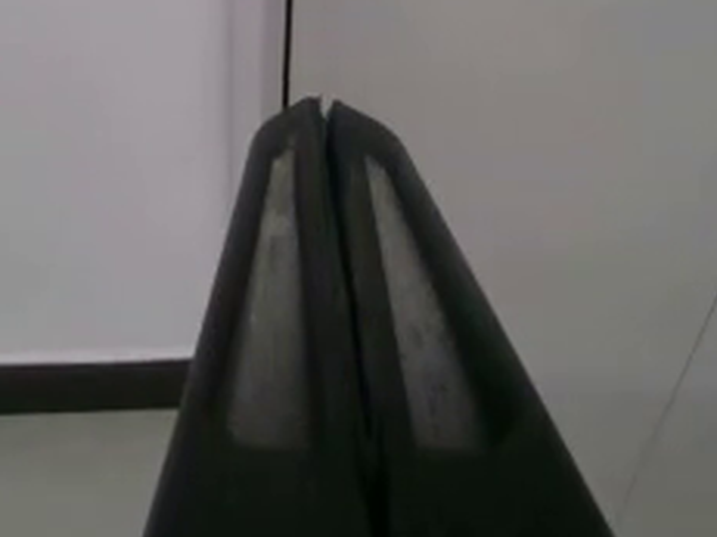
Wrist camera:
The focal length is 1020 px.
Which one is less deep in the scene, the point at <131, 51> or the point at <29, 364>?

The point at <131, 51>.

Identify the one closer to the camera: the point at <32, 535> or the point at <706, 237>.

The point at <706, 237>.

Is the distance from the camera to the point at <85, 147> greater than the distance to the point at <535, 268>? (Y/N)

Y.

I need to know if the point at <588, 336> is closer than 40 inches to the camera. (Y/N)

Y.

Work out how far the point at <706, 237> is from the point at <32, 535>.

Approx. 22.4 inches.

